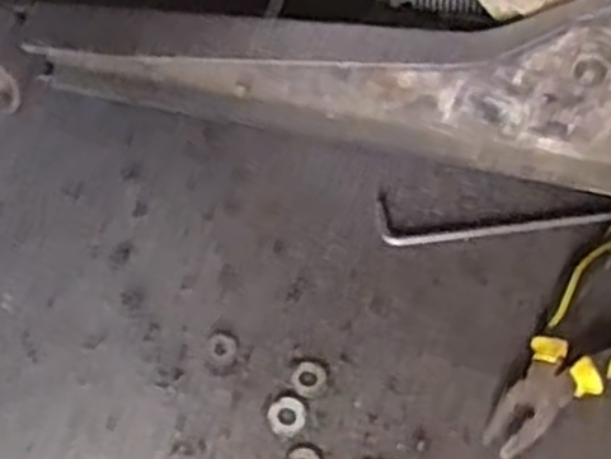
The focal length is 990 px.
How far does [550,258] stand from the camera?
697 millimetres

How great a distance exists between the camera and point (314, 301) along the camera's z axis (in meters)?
0.673

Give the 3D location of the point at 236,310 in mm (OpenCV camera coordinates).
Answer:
(-46, 54, 668)

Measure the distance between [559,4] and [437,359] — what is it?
24.1 centimetres

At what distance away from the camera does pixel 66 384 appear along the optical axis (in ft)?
2.105

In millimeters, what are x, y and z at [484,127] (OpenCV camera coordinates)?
(129, -73, 711)

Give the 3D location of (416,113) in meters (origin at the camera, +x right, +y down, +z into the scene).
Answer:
(0.081, -0.085, 0.721)

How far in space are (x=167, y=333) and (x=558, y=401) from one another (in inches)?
9.96

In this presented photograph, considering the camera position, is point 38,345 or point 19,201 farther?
point 19,201

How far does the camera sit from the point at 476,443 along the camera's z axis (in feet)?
1.989

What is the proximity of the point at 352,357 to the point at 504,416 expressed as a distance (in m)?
0.104

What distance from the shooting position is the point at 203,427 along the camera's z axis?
24.55 inches

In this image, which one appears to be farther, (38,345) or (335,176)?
(335,176)

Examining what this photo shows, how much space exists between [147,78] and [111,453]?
0.961ft

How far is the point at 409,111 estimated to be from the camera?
722mm

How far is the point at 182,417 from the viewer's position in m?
0.626

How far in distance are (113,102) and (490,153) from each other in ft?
0.954

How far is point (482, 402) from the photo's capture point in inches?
25.40

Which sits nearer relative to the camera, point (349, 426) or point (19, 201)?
point (349, 426)

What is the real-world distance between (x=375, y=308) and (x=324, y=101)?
0.537 ft

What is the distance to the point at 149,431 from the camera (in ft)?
2.037
